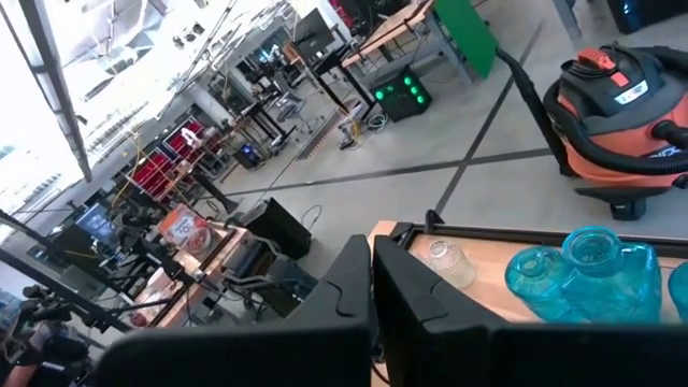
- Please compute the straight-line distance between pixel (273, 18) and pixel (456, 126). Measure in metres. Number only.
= 3.47
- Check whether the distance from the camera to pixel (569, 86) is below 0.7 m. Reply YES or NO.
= NO
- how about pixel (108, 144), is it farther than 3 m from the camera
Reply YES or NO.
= YES
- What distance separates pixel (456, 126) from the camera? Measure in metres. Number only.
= 3.01
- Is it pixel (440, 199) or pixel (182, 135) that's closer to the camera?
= pixel (440, 199)
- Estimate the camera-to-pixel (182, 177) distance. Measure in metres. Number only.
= 5.13
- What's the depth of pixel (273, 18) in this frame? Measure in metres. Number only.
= 5.08
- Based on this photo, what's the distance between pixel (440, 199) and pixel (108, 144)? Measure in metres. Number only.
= 4.44
